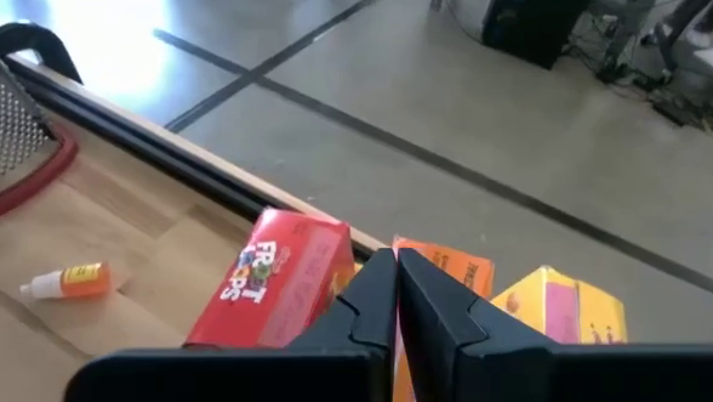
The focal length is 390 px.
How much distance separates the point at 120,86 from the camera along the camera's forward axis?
5.612 feet

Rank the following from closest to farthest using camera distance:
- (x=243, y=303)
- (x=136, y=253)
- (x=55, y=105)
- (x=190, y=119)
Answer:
(x=243, y=303)
(x=136, y=253)
(x=55, y=105)
(x=190, y=119)

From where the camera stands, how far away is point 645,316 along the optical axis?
1.30m

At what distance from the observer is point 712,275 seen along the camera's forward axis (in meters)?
1.45

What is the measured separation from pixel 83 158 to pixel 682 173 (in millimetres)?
2337

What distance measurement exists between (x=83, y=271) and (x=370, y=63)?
200.1 centimetres

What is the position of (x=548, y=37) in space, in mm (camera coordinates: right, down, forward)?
(1083, -922, 2175)

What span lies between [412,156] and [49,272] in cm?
149.0

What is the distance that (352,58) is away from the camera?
2.10 metres

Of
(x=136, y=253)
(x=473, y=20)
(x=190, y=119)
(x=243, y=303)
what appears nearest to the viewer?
(x=243, y=303)

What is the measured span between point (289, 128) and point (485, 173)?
858mm

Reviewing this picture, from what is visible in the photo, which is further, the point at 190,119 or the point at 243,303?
the point at 190,119

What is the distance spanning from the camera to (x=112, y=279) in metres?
0.28

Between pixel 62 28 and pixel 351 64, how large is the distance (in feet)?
4.65

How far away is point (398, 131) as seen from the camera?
176.6 cm

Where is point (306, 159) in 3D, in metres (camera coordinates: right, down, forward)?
(-0.199, -0.164, 1.574)

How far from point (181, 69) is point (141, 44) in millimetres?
295

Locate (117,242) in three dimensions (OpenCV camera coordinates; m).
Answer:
(-0.179, 0.031, 0.297)

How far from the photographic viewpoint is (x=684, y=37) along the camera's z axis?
99.48 inches

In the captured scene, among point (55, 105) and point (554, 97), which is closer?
point (55, 105)

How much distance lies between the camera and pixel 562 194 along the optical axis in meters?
1.64

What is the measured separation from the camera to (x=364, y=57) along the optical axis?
6.968 ft

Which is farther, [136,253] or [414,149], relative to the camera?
[414,149]
